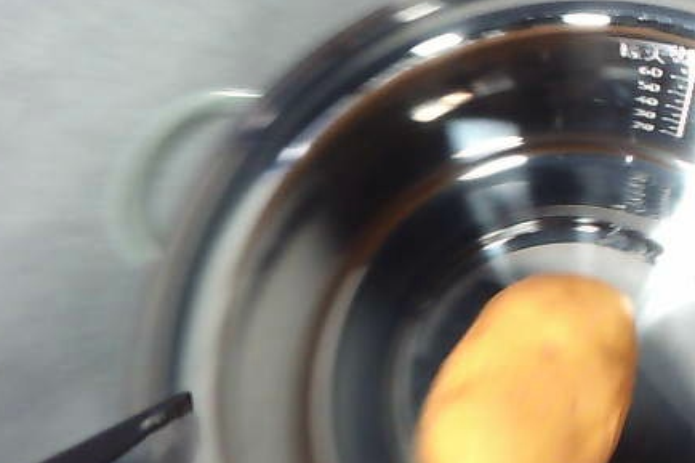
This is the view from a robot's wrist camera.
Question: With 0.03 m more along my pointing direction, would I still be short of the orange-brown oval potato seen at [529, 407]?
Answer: yep

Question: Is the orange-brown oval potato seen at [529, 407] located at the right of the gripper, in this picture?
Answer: yep

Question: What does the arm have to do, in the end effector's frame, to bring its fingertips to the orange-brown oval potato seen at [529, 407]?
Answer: right: 0.022 m, down: 0.038 m, forward: 0.063 m

